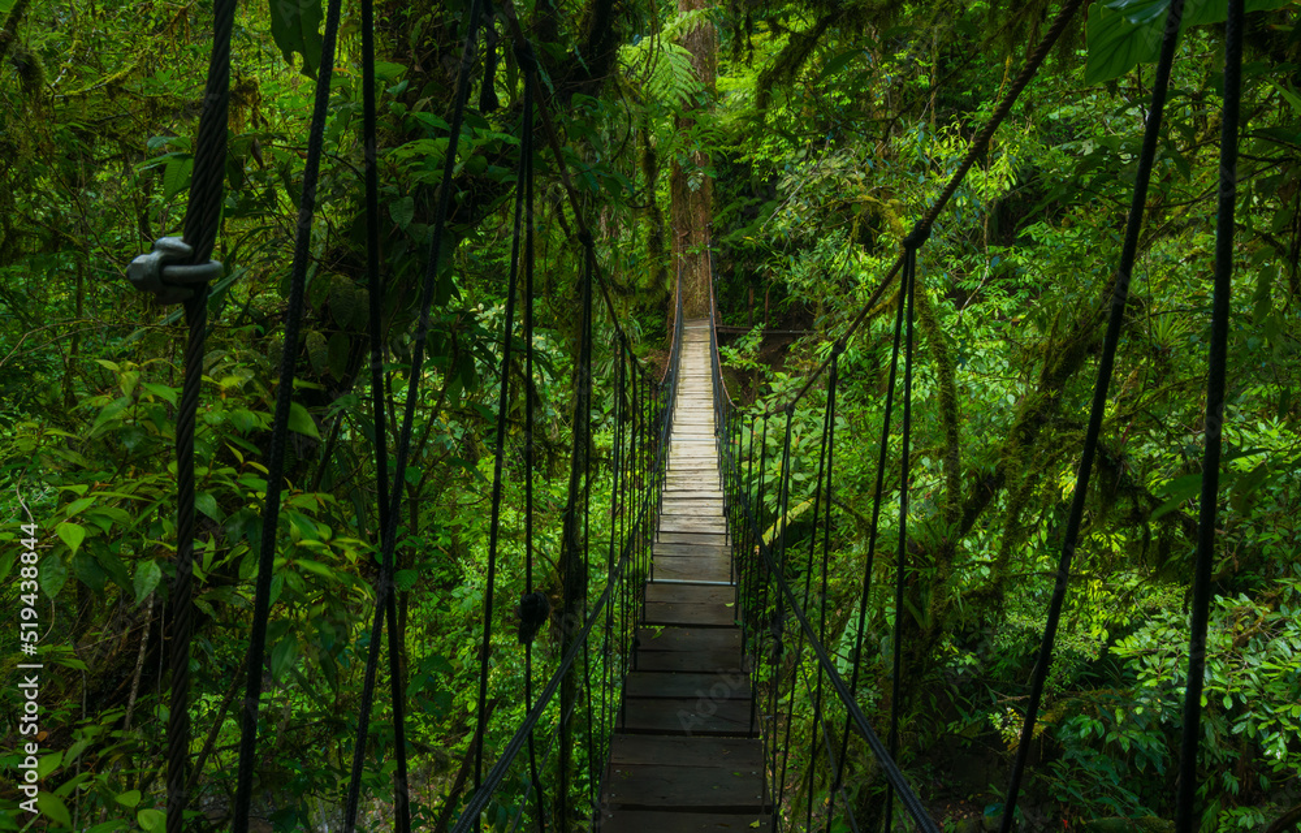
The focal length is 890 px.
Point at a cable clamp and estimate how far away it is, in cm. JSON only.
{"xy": [171, 271], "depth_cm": 68.5}
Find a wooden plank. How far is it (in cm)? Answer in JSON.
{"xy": [683, 789], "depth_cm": 262.4}
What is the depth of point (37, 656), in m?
1.617
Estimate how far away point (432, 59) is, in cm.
188.6
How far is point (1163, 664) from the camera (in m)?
3.037
